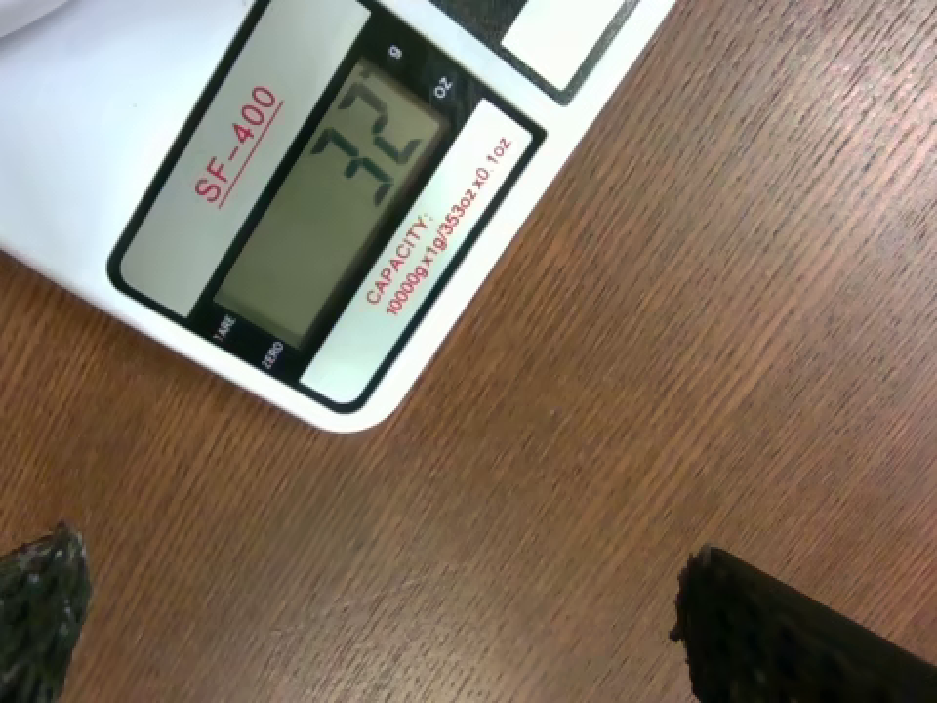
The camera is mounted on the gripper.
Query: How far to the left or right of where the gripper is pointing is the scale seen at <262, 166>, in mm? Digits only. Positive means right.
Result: -23
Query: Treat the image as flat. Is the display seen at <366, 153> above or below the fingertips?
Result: above
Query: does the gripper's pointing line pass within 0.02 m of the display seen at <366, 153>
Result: no
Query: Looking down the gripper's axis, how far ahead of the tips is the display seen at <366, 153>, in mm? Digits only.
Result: 50
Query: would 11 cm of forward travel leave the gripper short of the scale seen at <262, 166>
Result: no
